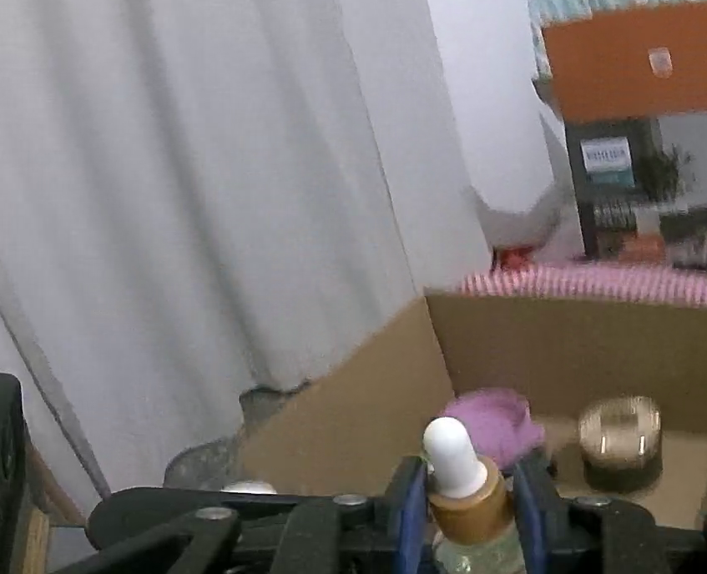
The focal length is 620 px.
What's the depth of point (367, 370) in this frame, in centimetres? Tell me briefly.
Measured from the camera, point (367, 370) is 44.8 centimetres away.

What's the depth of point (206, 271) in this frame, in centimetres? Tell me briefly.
Measured from the camera, point (206, 271) is 144.5 centimetres away.

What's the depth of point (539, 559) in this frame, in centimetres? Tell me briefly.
Measured from the camera, point (539, 559) is 8.6 centimetres away.

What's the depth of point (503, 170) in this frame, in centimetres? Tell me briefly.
Measured from the camera, point (503, 170) is 177.3 centimetres away.

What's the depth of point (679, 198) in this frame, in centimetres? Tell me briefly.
Measured from the camera, point (679, 198) is 111.0 centimetres away.

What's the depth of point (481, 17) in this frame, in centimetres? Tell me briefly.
Measured from the camera, point (481, 17) is 170.5 centimetres away.

